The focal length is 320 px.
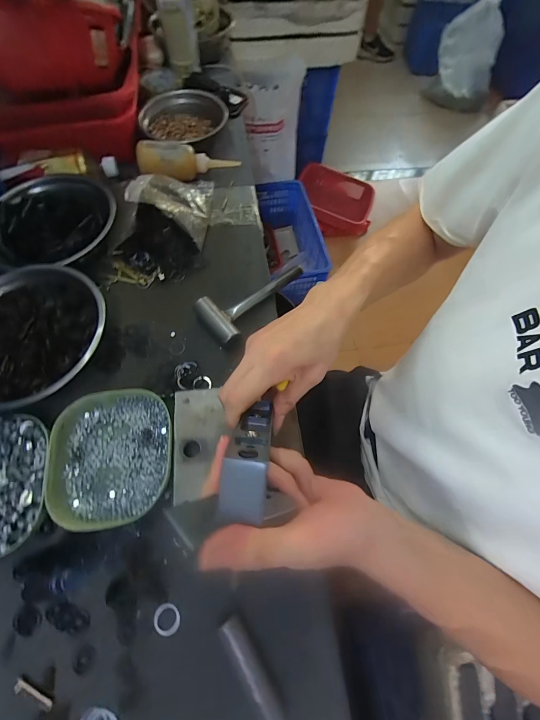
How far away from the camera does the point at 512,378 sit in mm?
250

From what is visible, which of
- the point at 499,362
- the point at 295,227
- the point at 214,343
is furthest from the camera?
the point at 295,227

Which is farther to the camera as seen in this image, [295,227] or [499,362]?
[295,227]

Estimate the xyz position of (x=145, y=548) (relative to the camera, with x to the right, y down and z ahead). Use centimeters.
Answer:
(-13.6, 20.7, 35.4)

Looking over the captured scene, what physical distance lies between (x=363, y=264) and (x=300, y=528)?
0.283 m

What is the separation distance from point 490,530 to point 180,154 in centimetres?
67.0

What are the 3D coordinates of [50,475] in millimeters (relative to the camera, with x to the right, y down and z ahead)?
(-250, 132, 367)

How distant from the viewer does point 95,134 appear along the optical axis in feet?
1.834

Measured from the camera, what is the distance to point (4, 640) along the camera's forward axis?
321 mm

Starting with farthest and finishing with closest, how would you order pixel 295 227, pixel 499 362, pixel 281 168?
1. pixel 295 227
2. pixel 281 168
3. pixel 499 362

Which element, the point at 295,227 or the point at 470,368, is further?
the point at 295,227

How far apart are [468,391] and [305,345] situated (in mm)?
158

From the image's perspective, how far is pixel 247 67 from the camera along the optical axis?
114.5 centimetres

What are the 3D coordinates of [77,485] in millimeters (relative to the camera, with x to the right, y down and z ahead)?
(-226, 147, 379)

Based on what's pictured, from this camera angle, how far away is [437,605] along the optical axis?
241 mm

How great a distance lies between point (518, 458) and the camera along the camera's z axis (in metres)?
0.255

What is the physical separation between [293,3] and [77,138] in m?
1.136

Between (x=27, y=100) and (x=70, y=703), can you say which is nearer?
(x=70, y=703)

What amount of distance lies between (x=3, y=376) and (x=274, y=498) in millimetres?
366

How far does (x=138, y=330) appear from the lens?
0.476 metres

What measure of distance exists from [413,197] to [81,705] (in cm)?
217.1

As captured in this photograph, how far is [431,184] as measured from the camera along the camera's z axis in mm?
383

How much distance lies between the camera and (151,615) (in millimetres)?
330
